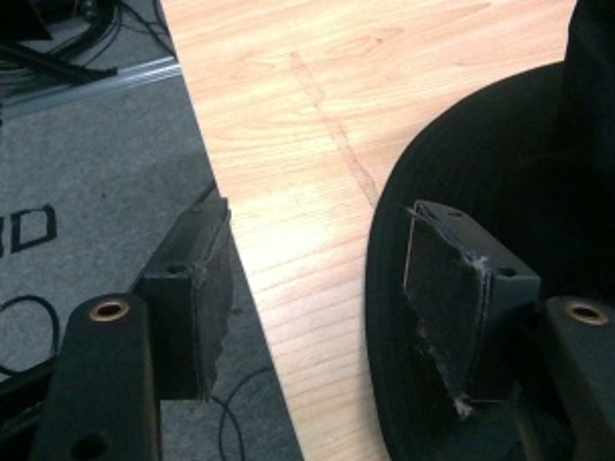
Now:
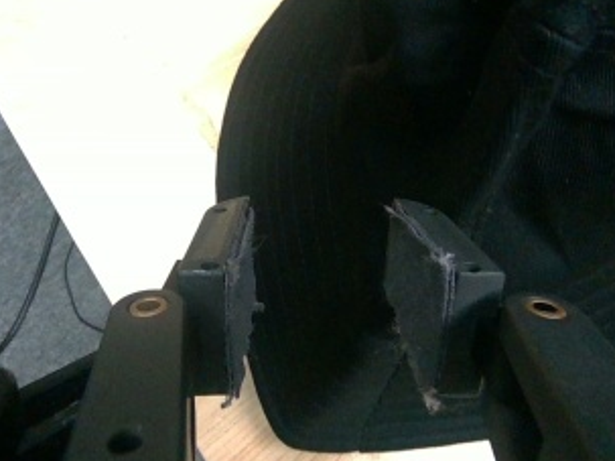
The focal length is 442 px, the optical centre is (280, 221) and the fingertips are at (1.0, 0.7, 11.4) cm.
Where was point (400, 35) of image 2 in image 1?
[597, 124]
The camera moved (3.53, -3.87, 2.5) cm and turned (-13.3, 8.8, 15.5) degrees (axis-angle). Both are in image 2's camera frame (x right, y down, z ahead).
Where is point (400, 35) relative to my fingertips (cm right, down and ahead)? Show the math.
Same point in image 1: (597, 124)
Lens distortion: small
Without the rotation = (597, 124) rotated by (13.3, -8.8, -15.5) degrees = (480, -52)
Shift in y = -52 - 35 = -87 px
Pixels from centre = -52 - 221 = -273 px
Depth = (focal length * move down - pixels from centre * move ahead) / shift = (442 * (-3.87) - (-273) * 2.5) / (-87) = (-1710.54 - (-682.5)) / (-87) = -1028.04 / (-87) = 11.8 cm
Right of the camera = (x - centre x) * depth / focal length = (400 - 280) * 11.8 / 442 = 3.2 cm
Down from the camera = (y - centre y) * depth / focal length = (35 - 221) * 11.8 / 442 = -5.0 cm
Offset = (right, down, depth) - fingertips = (3.2, -5.0, 11.8) - (1.0, 0.7, 11.4) = (2.2, -5.7, 0.4) cm
Between the fingers? no
